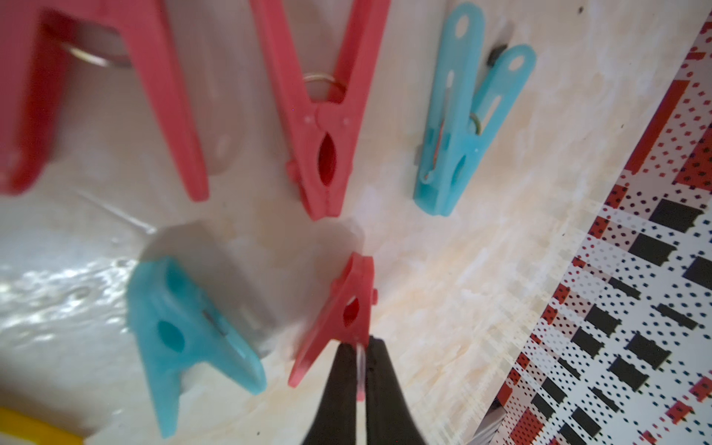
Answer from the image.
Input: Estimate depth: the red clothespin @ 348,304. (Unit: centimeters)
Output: Around 8.9 cm.
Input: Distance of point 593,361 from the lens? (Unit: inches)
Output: Around 10.4 in.
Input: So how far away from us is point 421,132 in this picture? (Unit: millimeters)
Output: Around 84 mm.
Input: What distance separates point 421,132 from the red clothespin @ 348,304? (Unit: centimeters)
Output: Around 6.1 cm.
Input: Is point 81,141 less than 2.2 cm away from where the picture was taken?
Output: No.
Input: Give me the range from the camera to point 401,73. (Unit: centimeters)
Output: Around 7.2 cm.
